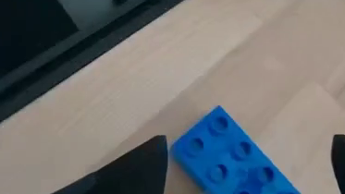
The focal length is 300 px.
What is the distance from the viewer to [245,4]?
198mm

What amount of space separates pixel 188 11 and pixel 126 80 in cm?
6.2

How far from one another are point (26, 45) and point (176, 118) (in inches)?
3.49

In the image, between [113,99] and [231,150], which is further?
[113,99]

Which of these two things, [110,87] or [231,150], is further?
[110,87]

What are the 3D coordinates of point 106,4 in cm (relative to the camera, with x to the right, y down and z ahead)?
(-3.8, -5.5, 18.6)

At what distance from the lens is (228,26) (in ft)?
0.625

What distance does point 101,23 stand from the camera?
181mm

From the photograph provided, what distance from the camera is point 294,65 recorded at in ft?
0.606

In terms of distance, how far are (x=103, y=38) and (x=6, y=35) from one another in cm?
4.9

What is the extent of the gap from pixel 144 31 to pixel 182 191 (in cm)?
9.5

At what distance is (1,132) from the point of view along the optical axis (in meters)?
0.156

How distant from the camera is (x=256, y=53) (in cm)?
18.5

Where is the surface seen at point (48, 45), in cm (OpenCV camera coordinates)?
(-6.5, -2.8, 17.3)

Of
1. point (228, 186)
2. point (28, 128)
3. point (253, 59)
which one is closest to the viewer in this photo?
point (228, 186)

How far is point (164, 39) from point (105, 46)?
3.3cm

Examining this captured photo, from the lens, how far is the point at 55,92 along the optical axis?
16.5cm

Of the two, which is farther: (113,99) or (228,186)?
(113,99)

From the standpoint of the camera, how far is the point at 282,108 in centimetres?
17.3

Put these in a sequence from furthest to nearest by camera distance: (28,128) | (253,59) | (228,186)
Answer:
(253,59) → (28,128) → (228,186)

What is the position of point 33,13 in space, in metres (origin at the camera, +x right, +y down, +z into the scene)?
(-0.076, -0.046, 0.179)

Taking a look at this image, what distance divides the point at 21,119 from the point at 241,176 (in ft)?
0.360

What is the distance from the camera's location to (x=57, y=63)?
0.559ft
